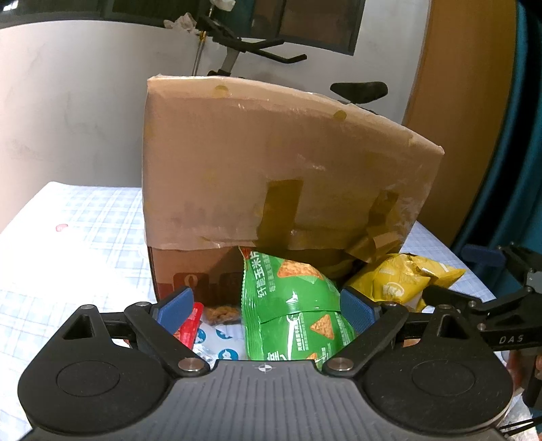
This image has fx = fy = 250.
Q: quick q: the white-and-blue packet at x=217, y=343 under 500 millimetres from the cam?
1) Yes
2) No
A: 1
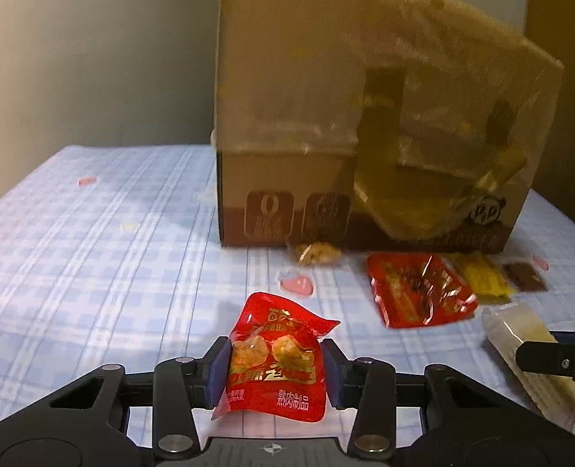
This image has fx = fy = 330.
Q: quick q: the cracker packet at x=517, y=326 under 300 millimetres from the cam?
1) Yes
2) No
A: 1
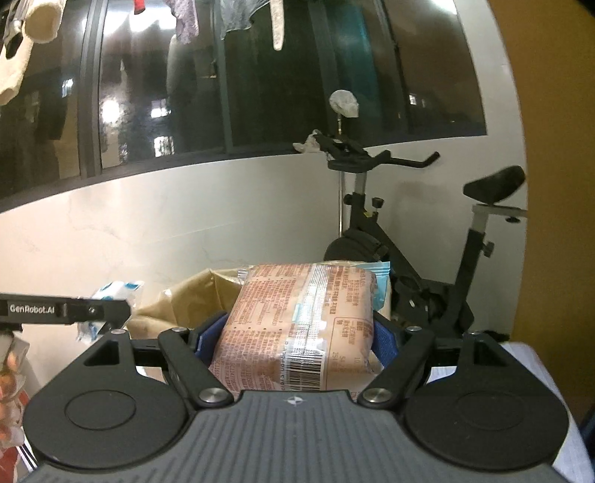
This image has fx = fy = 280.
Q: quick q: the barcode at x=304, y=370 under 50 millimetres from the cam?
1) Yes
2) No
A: 2
